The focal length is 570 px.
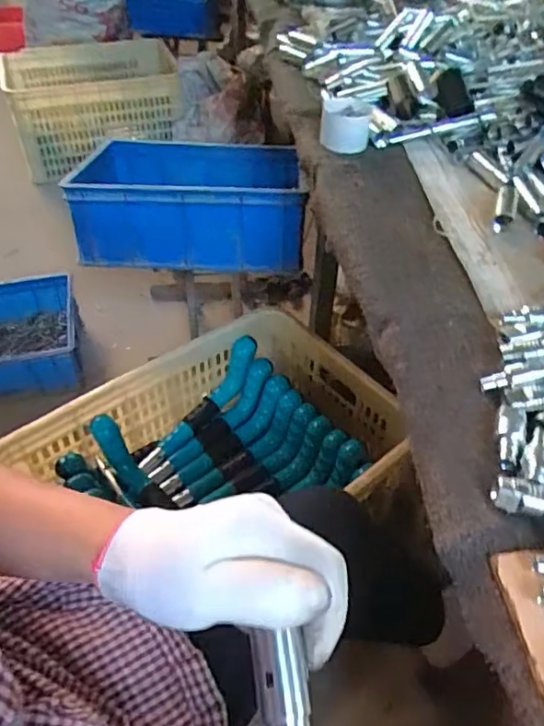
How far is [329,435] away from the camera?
871 millimetres

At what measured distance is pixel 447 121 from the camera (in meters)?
0.77

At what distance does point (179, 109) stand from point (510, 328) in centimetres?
136.7

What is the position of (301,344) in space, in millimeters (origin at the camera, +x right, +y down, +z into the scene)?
(50, -32, 962)

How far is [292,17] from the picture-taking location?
1.11m

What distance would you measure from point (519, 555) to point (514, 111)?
2.022 feet

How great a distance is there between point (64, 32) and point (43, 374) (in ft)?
4.20

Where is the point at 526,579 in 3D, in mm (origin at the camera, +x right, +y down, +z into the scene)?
(157, 133, 353)

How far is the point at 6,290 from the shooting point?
123.9cm

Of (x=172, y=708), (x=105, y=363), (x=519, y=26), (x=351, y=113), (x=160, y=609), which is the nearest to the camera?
(x=160, y=609)

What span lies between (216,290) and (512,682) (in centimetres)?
115.7

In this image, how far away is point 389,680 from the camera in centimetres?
83.9

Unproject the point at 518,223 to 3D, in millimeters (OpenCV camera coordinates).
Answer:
(279, -158, 647)

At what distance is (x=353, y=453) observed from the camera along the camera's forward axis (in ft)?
2.78

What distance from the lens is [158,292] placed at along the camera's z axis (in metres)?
1.38

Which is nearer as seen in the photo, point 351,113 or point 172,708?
point 172,708

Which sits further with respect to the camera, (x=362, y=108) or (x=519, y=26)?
(x=519, y=26)

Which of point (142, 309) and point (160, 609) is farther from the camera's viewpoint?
point (142, 309)

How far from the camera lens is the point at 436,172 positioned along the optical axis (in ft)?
2.42

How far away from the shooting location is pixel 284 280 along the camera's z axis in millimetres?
1379

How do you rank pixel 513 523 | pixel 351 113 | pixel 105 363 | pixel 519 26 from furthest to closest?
pixel 105 363 → pixel 519 26 → pixel 351 113 → pixel 513 523

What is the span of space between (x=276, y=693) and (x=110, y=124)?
1.66m
